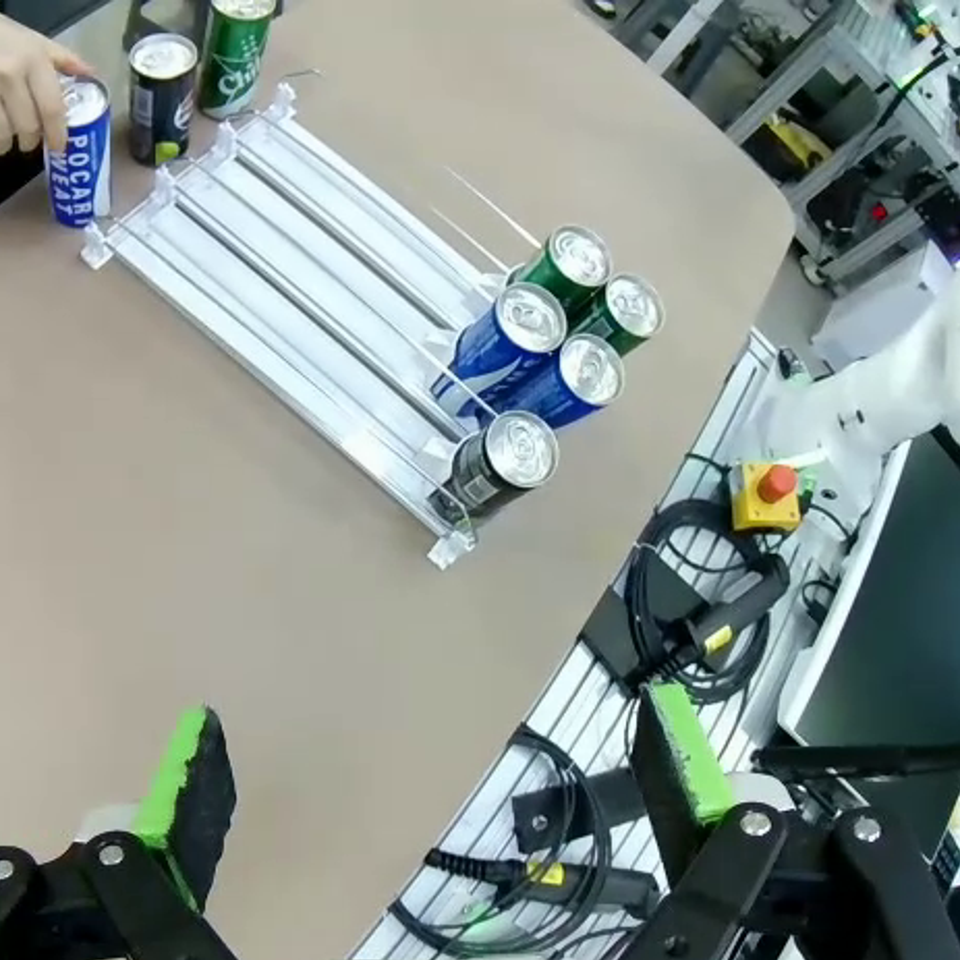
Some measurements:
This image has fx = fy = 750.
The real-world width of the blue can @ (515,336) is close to two inches.
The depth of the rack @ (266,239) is twenty-three inches.
